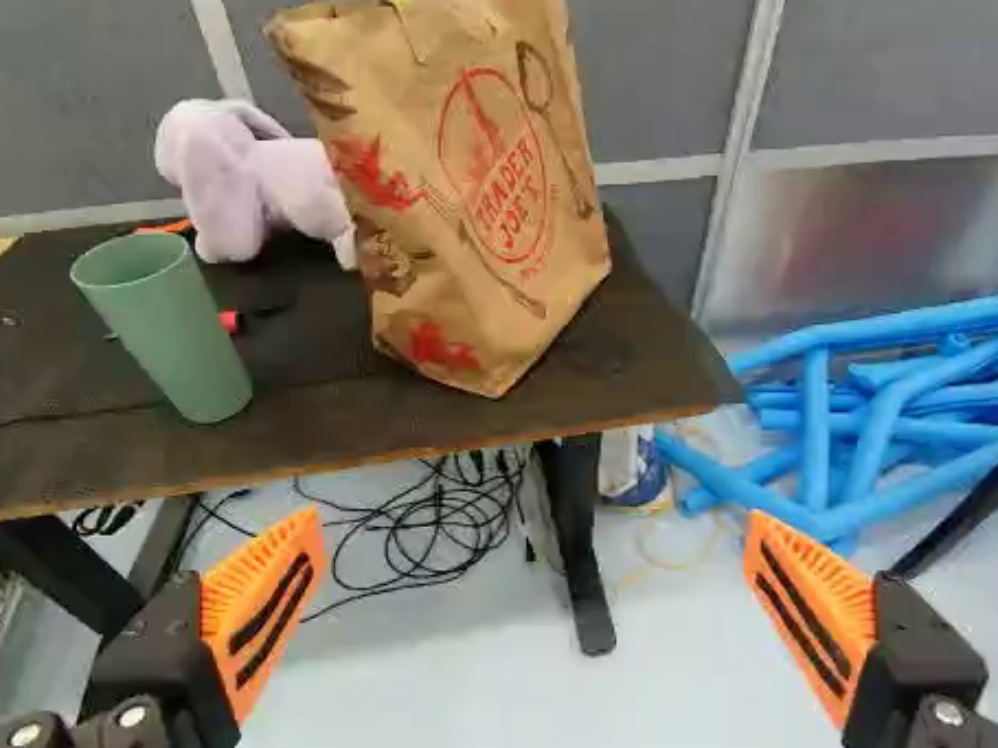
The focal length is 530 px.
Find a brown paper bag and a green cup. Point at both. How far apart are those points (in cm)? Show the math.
Brown paper bag: at (439, 93), depth ≈ 45.4 cm
Green cup: at (143, 284), depth ≈ 41.3 cm
Difference across the image ≈ 28.8 cm
Depth difference = 45.4 − 41.3 = 4.1 cm
Total distance = √(difference across the image² + depth difference²) = √(28.8² + 4.1²) = 29.1 cm
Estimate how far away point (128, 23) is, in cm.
80.3
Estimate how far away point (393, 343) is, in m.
0.52
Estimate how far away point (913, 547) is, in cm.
112.7
